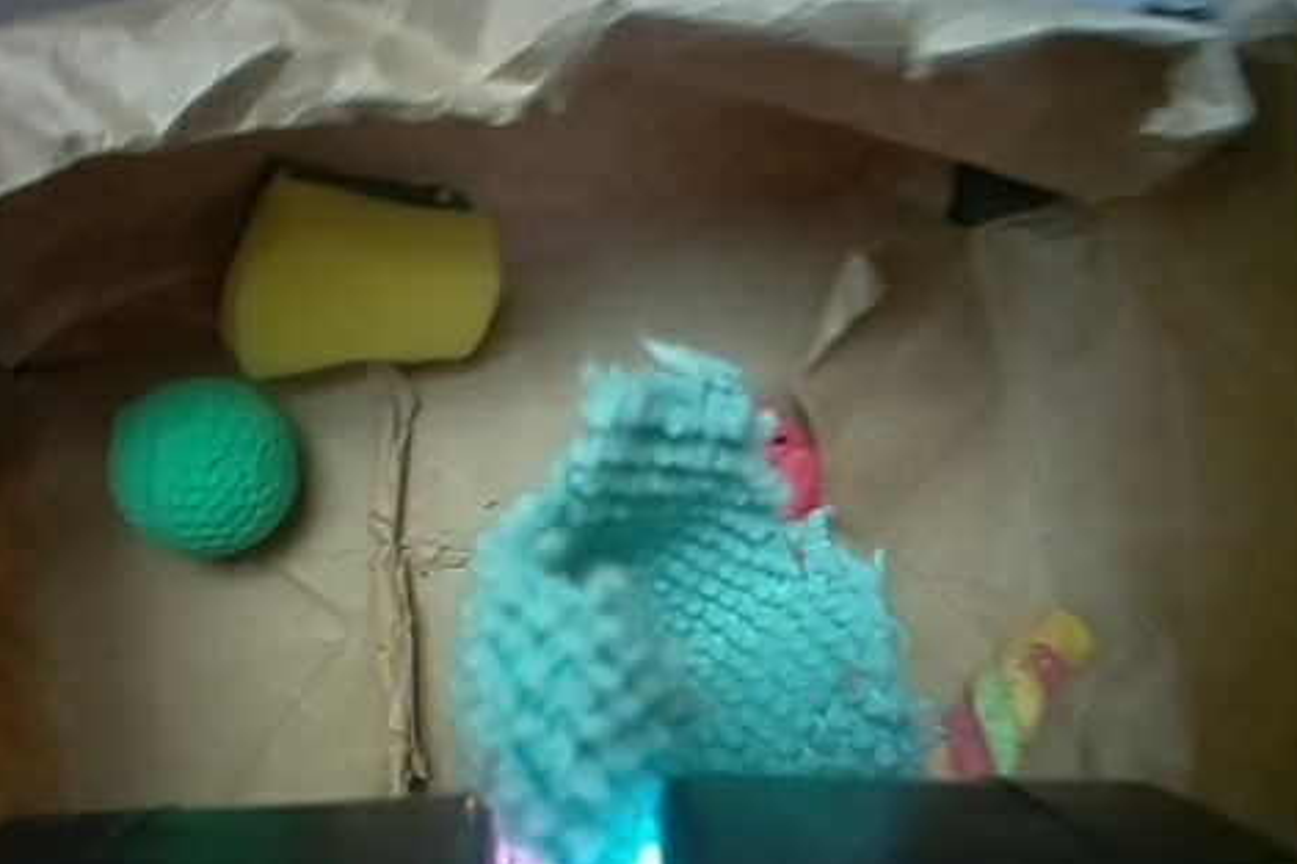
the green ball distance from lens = 202 millimeters
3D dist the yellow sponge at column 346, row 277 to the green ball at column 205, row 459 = 51 millimeters
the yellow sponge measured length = 59 millimeters
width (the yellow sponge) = 37 millimeters
